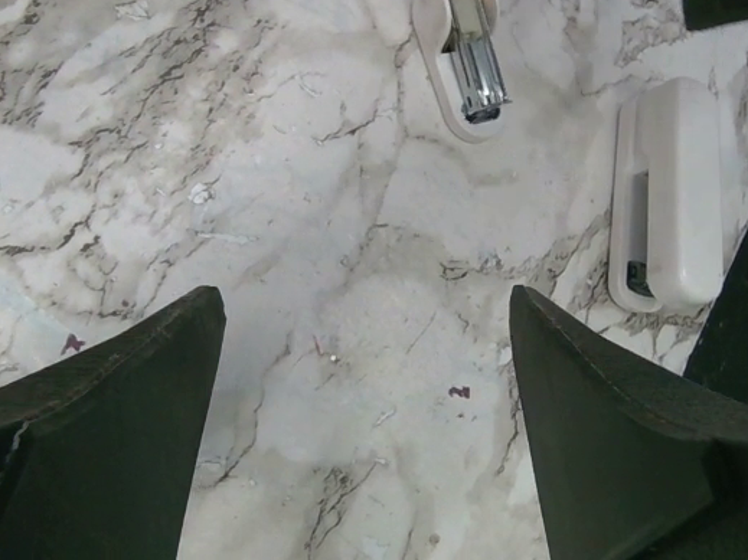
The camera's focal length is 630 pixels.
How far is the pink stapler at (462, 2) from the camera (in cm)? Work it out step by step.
Actual span ≈ 3.4 cm
Edge pixels: (414, 0), (496, 5)
Span in pixels = √((496 − 414)² + (5 − 0)²) = 82 px
Distance = focal length × actual span ÷ span in pixels = 630 × 3.4 ÷ 82 = 26.1 cm
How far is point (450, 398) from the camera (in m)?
0.240
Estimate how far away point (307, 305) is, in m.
0.223
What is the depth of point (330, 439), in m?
0.217
